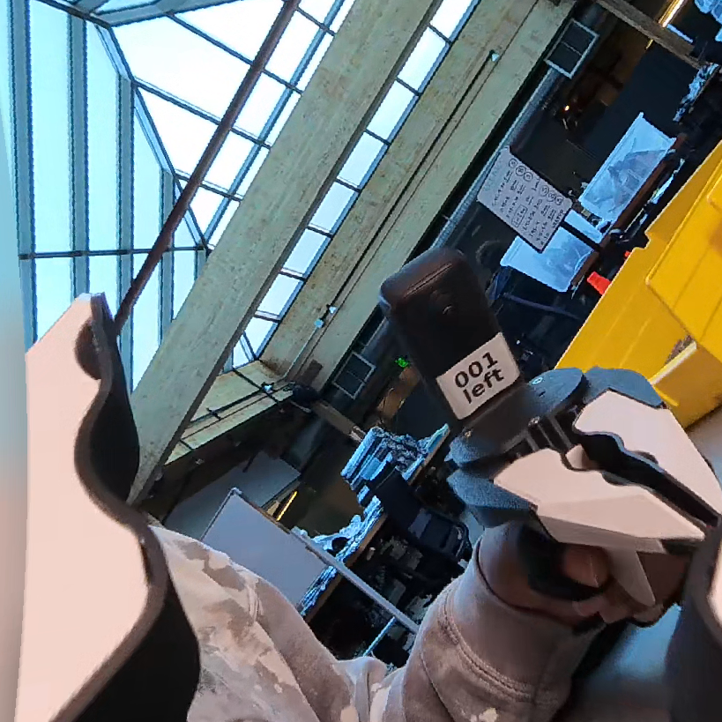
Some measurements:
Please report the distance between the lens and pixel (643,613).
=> 314 mm
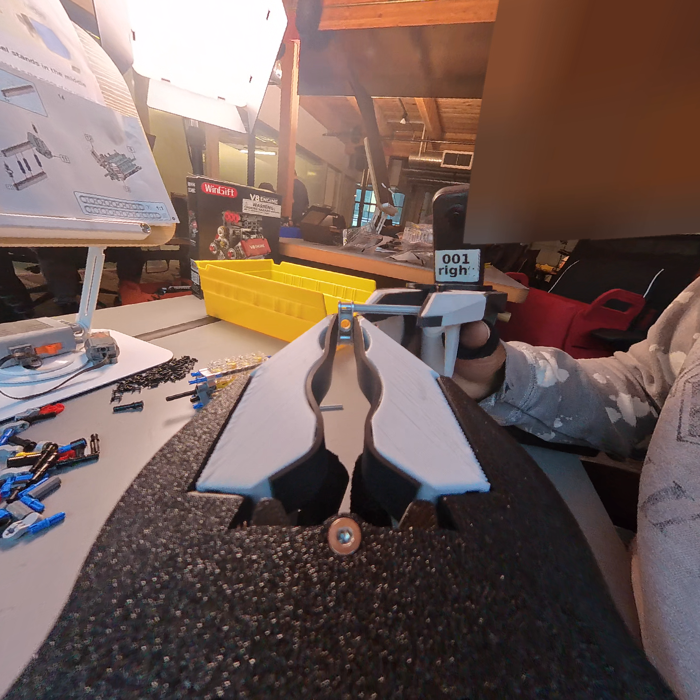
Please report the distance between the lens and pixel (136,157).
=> 361 mm
